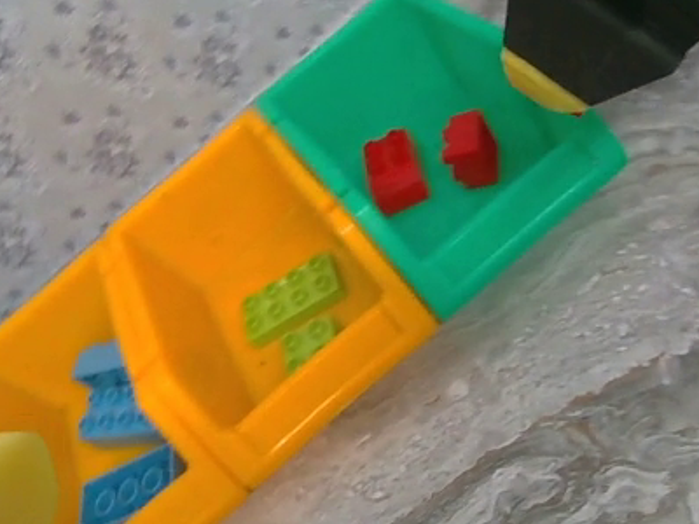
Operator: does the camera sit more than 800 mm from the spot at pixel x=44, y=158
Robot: no
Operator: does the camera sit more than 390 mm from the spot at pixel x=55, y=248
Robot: yes
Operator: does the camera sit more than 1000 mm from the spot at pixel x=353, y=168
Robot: no
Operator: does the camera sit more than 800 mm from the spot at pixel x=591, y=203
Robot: no
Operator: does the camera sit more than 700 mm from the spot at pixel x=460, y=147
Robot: no
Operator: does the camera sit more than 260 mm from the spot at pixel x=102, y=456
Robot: yes
